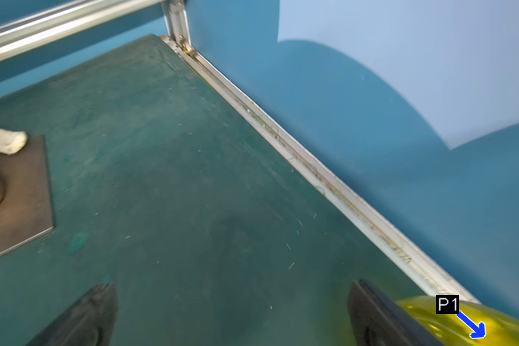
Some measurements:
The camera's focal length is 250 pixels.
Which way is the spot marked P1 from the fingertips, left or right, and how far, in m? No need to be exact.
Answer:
0.13 metres to the right
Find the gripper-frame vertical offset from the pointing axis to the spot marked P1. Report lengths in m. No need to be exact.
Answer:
0.04 metres down
